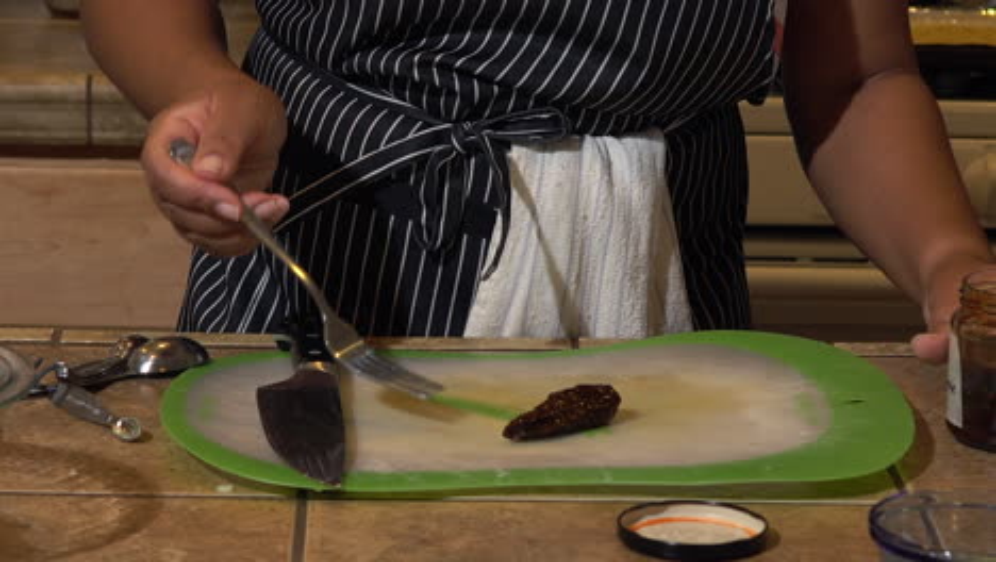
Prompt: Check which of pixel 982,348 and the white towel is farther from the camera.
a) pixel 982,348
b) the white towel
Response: b

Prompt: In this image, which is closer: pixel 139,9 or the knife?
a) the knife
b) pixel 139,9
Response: a

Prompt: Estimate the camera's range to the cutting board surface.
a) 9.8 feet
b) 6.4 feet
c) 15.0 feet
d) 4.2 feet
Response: d

